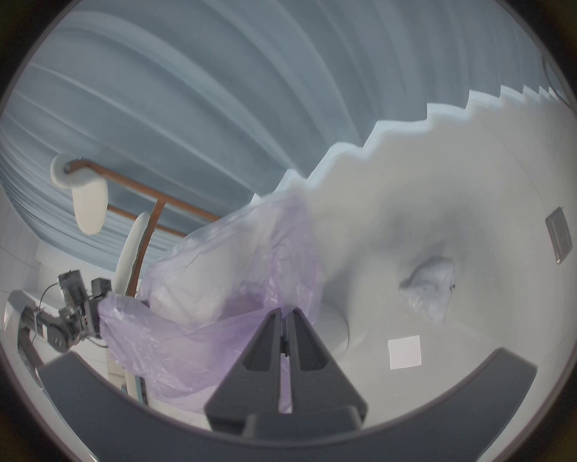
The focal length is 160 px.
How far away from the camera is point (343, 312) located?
34.6 cm

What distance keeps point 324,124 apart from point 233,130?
294mm

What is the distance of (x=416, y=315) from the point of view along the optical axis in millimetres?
241

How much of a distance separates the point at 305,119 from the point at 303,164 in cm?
14.5

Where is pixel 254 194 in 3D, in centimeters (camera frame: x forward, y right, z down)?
(72.0, -15.9, -17.5)

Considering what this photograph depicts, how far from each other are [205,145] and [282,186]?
33.9 centimetres

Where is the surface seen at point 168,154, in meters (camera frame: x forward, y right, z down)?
(0.436, -0.429, -0.277)

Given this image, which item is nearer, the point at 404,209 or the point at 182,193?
the point at 404,209

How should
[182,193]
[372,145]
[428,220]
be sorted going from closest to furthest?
[428,220]
[372,145]
[182,193]

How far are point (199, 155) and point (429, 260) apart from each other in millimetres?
682

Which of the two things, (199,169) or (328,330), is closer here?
(328,330)

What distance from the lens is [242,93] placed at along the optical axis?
284 mm

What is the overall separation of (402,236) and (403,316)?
183mm

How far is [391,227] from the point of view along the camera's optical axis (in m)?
0.340

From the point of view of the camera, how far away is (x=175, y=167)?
1.540 feet

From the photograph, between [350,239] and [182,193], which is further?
[182,193]

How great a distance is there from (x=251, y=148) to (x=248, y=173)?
90 millimetres

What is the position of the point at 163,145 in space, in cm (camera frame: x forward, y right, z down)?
(41.2, -44.3, -30.5)

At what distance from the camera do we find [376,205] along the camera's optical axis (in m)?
0.382

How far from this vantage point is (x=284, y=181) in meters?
0.636

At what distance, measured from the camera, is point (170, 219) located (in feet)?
2.253

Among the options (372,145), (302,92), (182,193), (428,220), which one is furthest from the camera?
(182,193)

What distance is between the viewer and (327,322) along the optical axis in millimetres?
359
